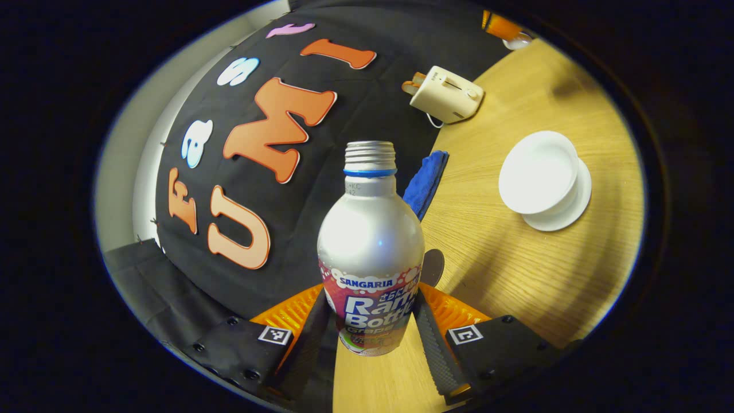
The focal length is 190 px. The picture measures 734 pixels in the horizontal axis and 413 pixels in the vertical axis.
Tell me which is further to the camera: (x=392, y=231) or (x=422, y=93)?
(x=422, y=93)

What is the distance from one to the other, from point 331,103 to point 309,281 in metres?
0.682

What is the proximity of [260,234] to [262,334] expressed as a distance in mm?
576

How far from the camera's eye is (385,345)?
10.9 cm

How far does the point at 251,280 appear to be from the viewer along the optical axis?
1.826 ft

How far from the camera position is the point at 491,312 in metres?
0.116

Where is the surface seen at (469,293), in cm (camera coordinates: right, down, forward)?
(11.7, 10.7, 16.2)

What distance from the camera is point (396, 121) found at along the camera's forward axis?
536mm

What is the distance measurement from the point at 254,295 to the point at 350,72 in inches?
39.49

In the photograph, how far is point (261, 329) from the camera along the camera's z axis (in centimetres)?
6.2

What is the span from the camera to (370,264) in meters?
0.083

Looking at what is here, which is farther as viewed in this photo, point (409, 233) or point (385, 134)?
point (385, 134)

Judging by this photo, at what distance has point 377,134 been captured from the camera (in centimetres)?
53.4

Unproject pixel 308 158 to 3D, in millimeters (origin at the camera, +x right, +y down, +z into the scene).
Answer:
(-174, -178, 517)

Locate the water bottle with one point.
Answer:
(370, 252)

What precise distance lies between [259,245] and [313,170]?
34.5cm

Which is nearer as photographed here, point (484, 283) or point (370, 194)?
point (370, 194)

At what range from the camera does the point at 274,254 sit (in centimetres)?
55.3
